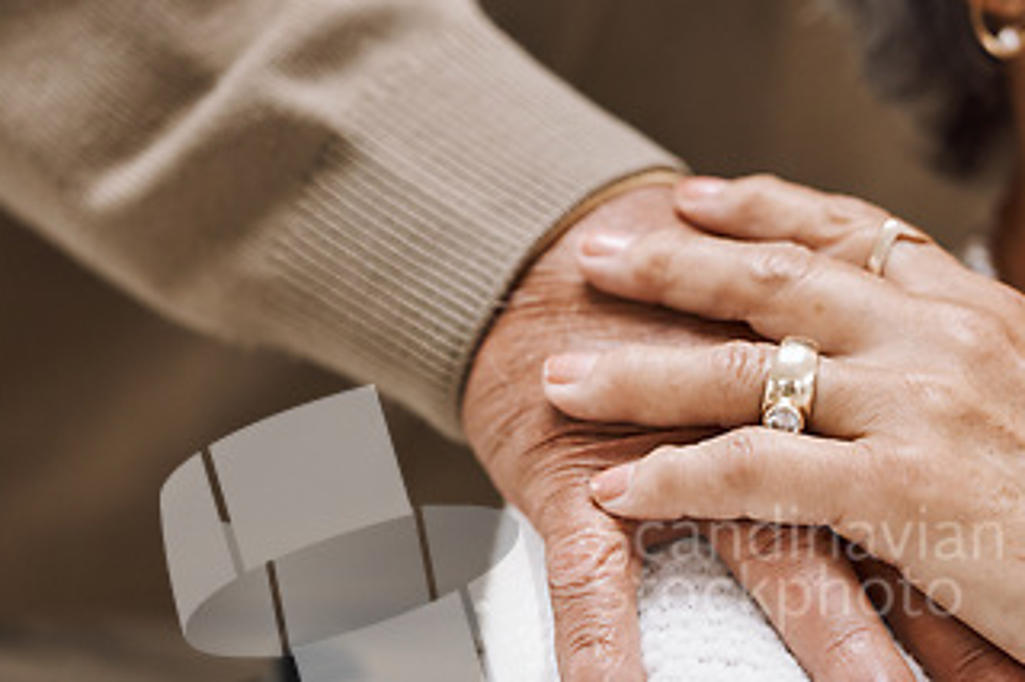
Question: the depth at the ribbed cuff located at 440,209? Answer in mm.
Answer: Approximately 627 mm

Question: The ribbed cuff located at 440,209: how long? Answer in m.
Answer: Approximately 0.100 m

